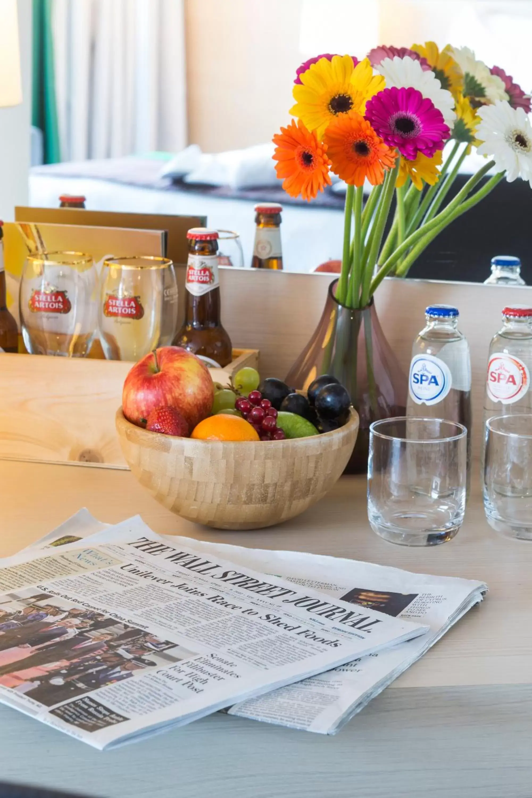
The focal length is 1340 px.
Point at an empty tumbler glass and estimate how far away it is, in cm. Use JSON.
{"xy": [417, 479], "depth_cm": 110.4}
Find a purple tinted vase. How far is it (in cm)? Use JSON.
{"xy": [355, 368], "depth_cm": 123.9}
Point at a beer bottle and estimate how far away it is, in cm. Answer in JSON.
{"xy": [203, 302], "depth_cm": 127.4}
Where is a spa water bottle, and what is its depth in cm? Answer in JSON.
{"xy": [442, 372], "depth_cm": 117.5}
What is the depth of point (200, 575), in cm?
99.8
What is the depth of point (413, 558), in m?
1.067
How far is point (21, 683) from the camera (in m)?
0.853
